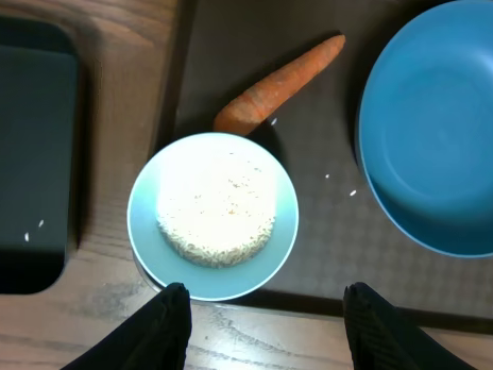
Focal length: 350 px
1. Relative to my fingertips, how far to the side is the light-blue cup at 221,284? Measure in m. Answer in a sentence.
In the left-right direction, the light-blue cup at 221,284 is displaced from the claw by 0.032 metres left.
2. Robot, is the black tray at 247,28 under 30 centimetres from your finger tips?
yes
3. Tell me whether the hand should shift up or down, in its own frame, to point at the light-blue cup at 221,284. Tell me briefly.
Move the gripper down.
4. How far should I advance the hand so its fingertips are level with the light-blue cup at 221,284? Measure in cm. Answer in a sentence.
The remaining forward travel before the fingers are even with the light-blue cup at 221,284 is 12.9 centimetres.
